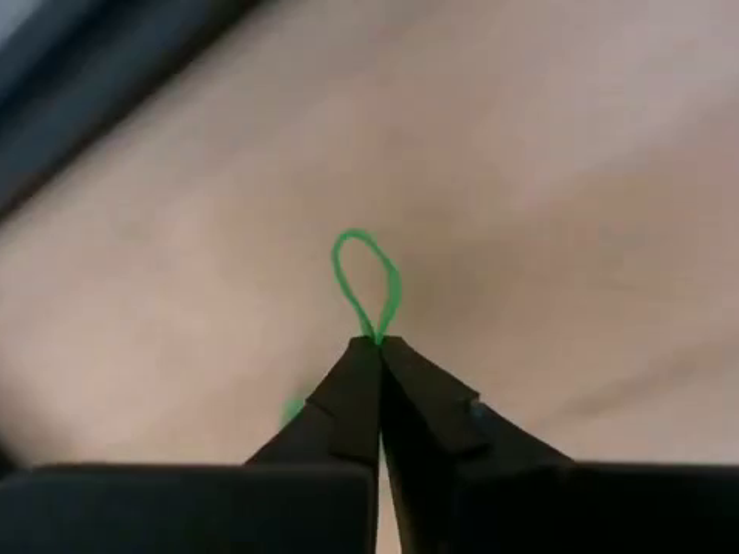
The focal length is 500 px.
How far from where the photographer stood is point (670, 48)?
92mm

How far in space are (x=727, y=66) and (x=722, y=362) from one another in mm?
60

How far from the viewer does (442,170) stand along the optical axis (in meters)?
0.101

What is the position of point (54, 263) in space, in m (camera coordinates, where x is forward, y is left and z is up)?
(0.114, 0.076, 0.003)

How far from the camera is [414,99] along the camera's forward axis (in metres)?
0.097

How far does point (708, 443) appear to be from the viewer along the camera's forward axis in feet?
0.389

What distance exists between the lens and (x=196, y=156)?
0.339 ft

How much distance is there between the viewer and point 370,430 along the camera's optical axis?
67 mm

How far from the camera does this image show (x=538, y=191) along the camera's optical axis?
0.101 meters

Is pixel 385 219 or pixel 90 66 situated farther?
pixel 385 219

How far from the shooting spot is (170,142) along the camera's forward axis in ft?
0.337

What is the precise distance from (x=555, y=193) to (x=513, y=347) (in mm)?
35

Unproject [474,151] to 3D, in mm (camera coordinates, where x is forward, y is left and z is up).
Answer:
(100, -20, 25)

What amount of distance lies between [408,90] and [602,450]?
0.093m

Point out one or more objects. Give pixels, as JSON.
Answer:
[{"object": "green band", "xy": [367, 288]}]

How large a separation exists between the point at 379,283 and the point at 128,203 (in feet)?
0.194

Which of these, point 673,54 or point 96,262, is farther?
point 96,262
